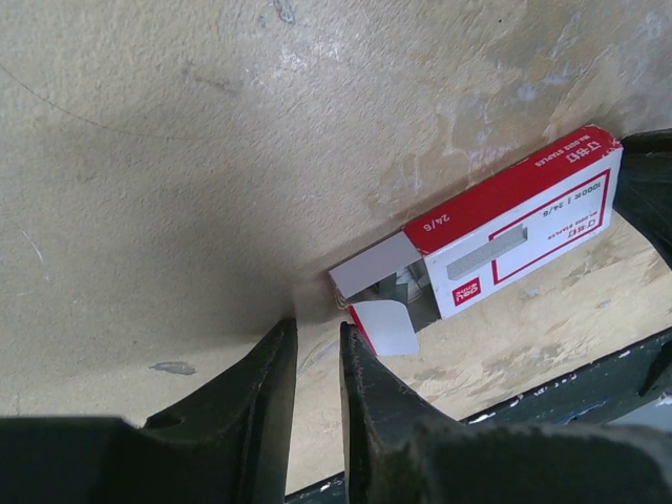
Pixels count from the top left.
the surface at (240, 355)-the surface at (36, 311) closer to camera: The surface at (36, 311).
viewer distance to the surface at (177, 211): 10.7 cm.
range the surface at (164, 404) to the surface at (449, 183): 11.8 cm.
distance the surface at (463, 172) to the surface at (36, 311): 12.0 cm.
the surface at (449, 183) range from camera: 13.5 cm.
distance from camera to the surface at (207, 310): 13.1 cm.
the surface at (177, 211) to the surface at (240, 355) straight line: 6.2 cm.
